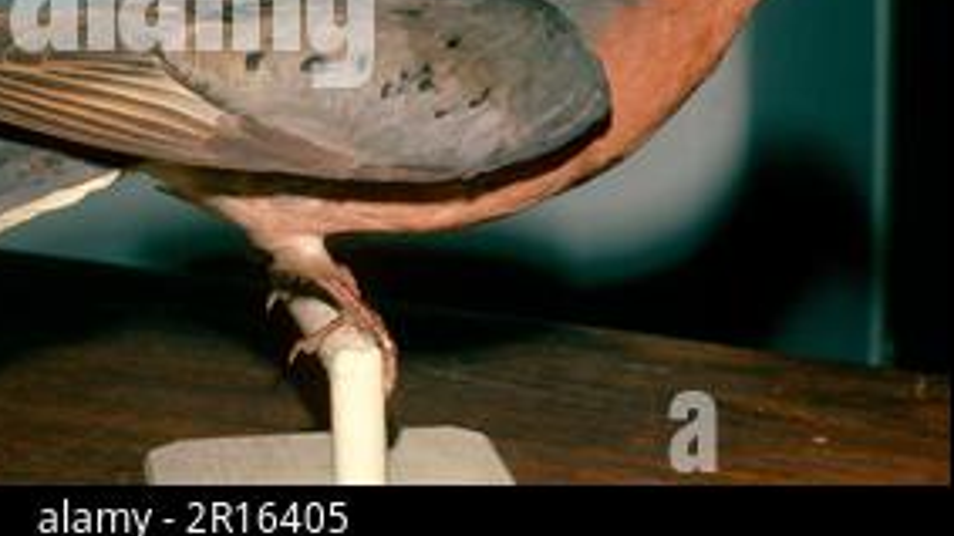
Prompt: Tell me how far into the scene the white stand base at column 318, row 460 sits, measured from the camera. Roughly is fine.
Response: 67 centimeters

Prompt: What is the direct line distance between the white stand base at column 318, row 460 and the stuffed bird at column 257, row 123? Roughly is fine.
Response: 11 centimeters

